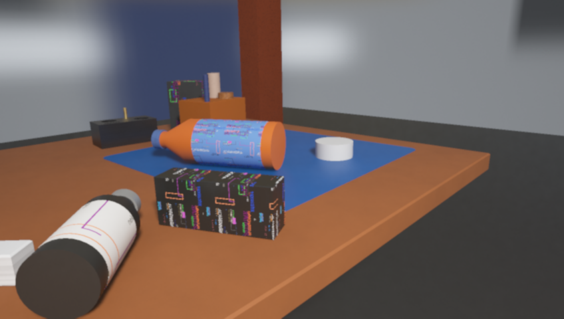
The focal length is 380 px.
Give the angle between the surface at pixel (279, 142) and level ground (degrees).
90°
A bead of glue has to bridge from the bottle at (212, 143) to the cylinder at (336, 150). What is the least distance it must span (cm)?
5.7 centimetres
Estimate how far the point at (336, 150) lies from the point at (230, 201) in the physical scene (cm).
28.0 centimetres
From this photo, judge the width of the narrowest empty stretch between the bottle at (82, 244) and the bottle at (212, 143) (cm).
18.3 centimetres
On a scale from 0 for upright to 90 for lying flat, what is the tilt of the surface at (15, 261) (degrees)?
0°
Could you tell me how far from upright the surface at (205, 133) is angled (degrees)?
35°
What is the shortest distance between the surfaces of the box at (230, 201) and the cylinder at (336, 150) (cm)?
24.1 centimetres
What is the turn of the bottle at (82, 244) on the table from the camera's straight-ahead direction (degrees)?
5°
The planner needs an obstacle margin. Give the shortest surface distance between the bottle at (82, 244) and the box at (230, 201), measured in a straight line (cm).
1.4 centimetres
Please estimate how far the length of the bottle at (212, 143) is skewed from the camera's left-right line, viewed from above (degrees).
18°
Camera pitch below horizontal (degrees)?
15°
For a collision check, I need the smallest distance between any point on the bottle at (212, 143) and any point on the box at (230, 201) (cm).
14.3 centimetres
